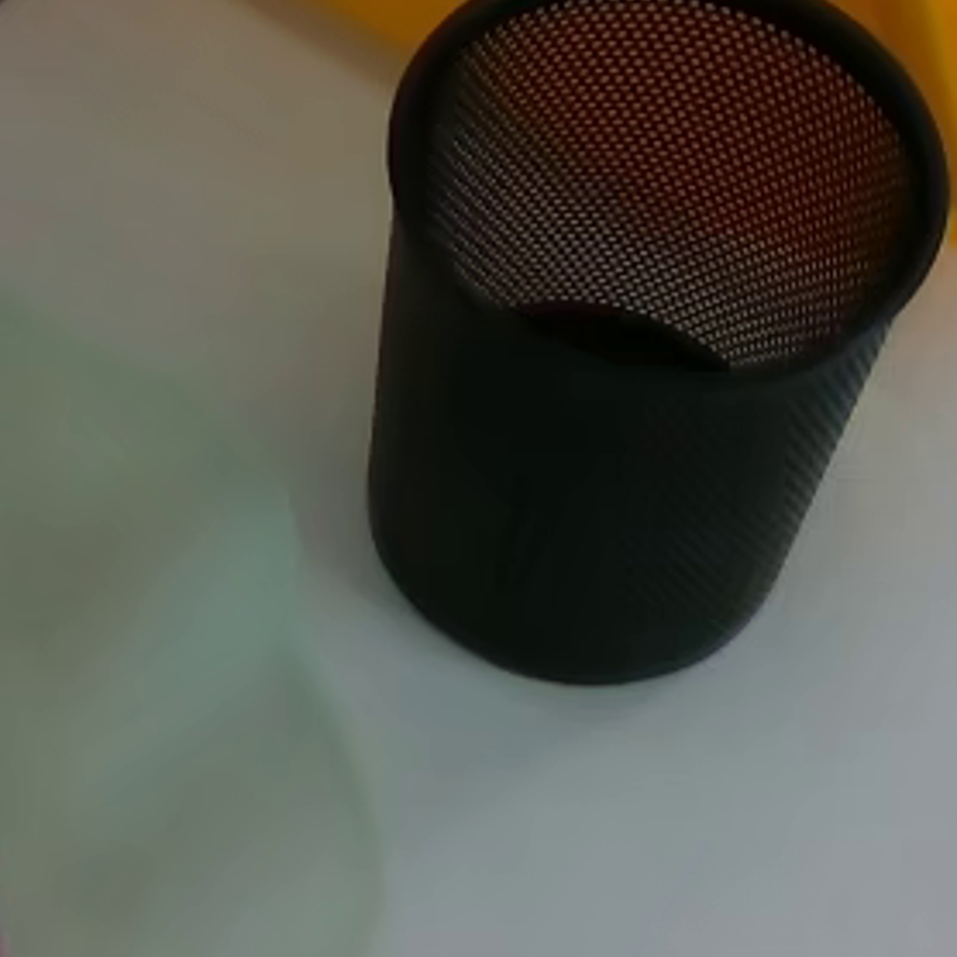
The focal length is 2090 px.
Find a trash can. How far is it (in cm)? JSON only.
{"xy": [669, 173], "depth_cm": 36.9}
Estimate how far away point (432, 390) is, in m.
0.326
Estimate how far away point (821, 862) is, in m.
0.357
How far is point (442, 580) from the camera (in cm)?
36.6
